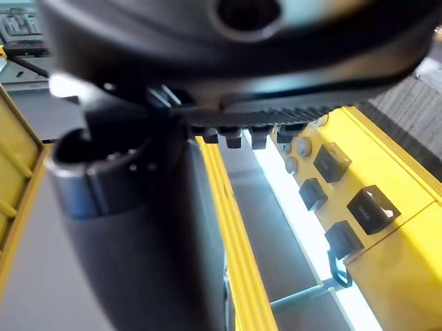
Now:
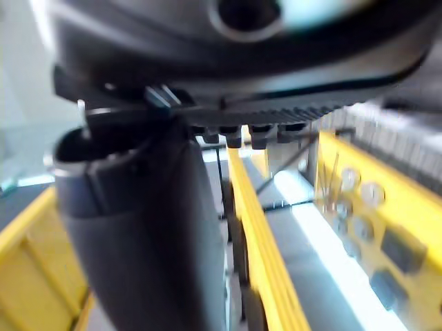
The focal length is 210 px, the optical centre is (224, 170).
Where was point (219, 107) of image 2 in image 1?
on the gripper
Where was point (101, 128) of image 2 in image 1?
on the gripper
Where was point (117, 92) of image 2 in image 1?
on the gripper
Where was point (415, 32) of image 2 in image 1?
on the gripper
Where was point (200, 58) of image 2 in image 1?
on the gripper
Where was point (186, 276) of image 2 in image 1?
on the gripper
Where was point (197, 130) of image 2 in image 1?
on the gripper
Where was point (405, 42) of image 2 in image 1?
on the gripper
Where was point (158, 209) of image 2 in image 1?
on the gripper
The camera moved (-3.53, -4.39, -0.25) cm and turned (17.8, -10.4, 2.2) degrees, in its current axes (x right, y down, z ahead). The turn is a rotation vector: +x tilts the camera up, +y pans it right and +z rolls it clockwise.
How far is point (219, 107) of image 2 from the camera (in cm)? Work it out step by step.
Match in image 1: it moves with the camera, so can't triangulate
Depth by eye ~ 6.0 cm
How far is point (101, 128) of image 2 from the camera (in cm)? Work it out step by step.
Match in image 1: it moves with the camera, so can't triangulate
Depth by eye ~ 5.7 cm
